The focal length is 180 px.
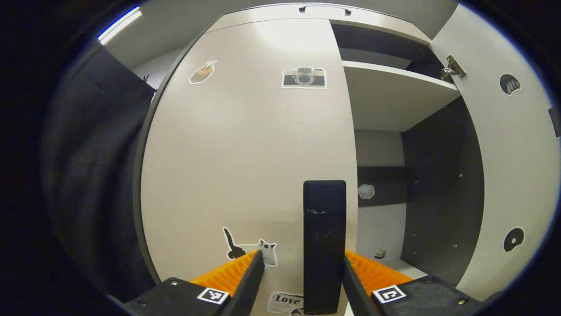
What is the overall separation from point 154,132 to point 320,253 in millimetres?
249

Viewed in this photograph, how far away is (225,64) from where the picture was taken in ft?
0.68

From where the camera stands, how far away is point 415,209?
0.35 m

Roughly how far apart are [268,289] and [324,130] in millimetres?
198

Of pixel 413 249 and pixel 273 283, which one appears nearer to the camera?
pixel 273 283

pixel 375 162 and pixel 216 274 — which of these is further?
pixel 375 162

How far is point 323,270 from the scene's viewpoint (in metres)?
0.10

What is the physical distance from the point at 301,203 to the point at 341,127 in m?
0.09

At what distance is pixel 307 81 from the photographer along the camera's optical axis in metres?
0.18

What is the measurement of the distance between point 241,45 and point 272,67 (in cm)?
9.3

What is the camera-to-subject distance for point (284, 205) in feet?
0.49

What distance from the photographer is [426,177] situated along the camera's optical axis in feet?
1.02

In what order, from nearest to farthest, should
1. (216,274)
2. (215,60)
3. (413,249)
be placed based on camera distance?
(216,274)
(215,60)
(413,249)

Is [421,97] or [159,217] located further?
[421,97]

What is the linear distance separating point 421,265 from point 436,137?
38.1 centimetres

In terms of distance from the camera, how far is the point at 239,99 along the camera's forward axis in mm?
184

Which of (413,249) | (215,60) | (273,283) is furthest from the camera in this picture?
(413,249)

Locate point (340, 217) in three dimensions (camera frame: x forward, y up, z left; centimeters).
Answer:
(10.9, -4.7, -4.1)

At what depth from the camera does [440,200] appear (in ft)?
0.82

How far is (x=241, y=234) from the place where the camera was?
0.15 meters

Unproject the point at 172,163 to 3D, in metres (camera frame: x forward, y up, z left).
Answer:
(0.176, -0.006, 0.126)

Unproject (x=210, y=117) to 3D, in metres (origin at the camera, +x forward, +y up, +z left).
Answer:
(0.183, 0.053, 0.081)

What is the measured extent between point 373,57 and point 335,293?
0.51m
